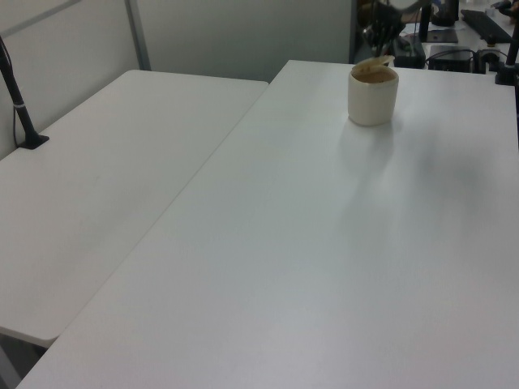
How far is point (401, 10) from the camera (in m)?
1.073
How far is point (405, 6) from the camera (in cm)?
105.6
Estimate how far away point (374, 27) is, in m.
1.269
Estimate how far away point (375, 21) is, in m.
1.258
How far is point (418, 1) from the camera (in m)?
1.035
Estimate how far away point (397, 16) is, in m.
1.235
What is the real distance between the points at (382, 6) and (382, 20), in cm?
3.9
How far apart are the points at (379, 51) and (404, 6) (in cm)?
29.9
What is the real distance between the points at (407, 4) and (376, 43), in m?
0.270
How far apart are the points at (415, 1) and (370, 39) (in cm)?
26.3
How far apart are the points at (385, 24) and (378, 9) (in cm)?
6.1
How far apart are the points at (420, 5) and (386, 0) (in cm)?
16.6
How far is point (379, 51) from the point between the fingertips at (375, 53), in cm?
1.8
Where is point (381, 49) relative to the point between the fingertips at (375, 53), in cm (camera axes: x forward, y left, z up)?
-2.5, -1.0, 0.6
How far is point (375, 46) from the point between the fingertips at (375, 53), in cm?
3.9
